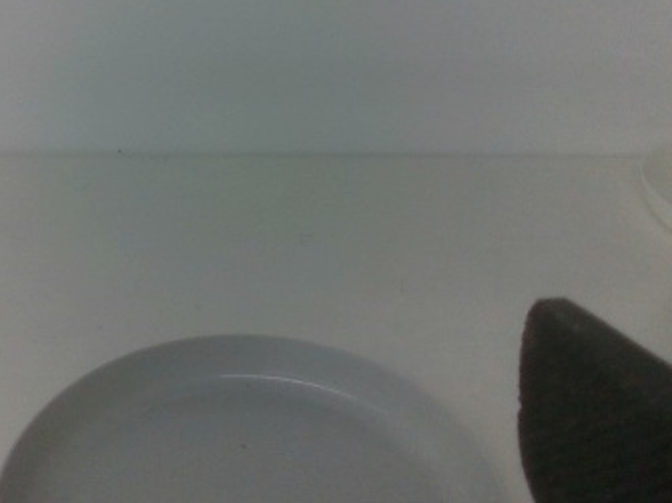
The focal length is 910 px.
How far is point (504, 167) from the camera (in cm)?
63.8
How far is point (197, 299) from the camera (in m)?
0.481
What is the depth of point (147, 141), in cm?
65.5
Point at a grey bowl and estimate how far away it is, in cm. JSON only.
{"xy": [245, 423], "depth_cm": 38.6}
